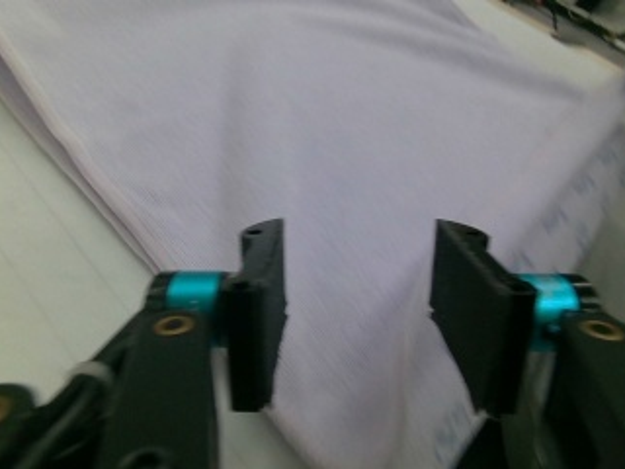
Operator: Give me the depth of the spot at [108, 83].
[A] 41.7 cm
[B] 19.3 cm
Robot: [B] 19.3 cm
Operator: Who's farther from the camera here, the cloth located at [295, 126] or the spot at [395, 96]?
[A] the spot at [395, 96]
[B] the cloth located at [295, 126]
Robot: [A] the spot at [395, 96]
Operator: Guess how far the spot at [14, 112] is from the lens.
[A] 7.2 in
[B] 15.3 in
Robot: [A] 7.2 in
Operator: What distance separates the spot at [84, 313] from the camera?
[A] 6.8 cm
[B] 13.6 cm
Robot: [B] 13.6 cm
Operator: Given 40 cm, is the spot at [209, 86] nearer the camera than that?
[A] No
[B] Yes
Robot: [B] Yes
